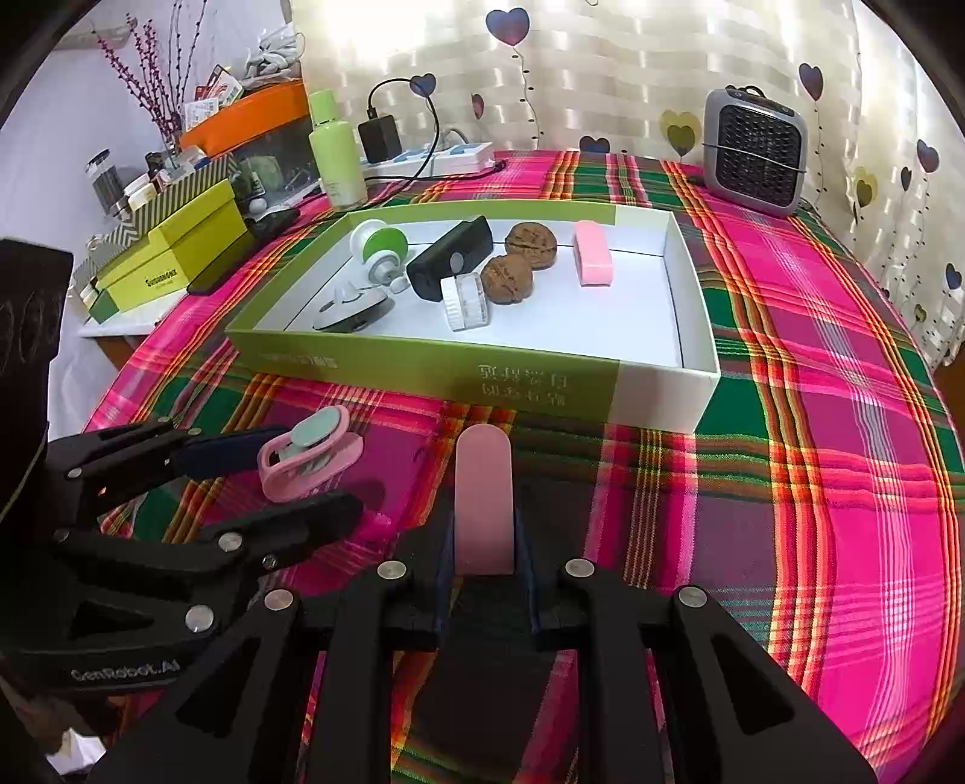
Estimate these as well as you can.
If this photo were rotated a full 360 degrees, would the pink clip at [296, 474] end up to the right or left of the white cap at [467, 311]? Left.
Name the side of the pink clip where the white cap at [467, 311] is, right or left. Right.
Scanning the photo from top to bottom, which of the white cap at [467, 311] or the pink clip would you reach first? The white cap.
